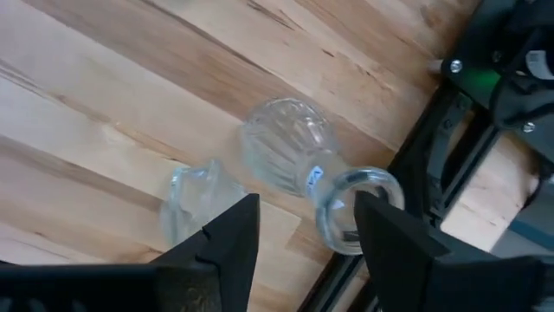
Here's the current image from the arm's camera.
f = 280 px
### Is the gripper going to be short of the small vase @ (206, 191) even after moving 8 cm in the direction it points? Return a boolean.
true

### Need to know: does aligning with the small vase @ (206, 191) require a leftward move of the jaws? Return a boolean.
true

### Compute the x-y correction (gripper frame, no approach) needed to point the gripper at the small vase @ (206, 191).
left 7.5 cm / down 5.5 cm

